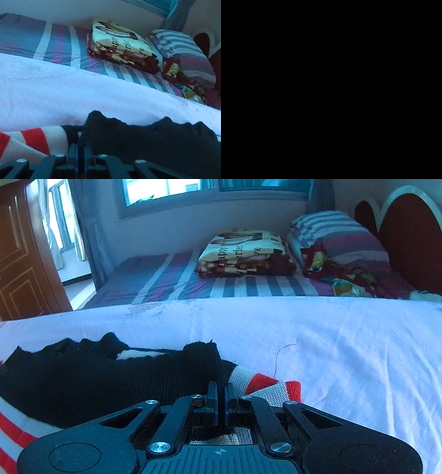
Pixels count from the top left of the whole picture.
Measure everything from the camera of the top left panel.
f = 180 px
[INFO] the folded printed blanket at column 121, row 41 distance from viewpoint: 1123 mm
[INFO] the striped bed at column 43, row 41 depth from viewpoint: 1069 mm
[INFO] distant one of the spot at pixel column 56, row 120, the spot at pixel column 197, row 66: the spot at pixel column 197, row 66
[INFO] the spot at pixel column 172, row 15 vs the spot at pixel column 158, row 54 closest: the spot at pixel column 158, row 54
[INFO] nearest to cam (the spot at pixel column 169, row 32|the spot at pixel column 143, row 56): the spot at pixel column 143, row 56
[INFO] Euclidean distance the striped bed at column 43, row 41 to the folded printed blanket at column 121, row 41: 510 mm
[INFO] camera-to-spot at pixel column 96, row 50 distance: 1078 mm
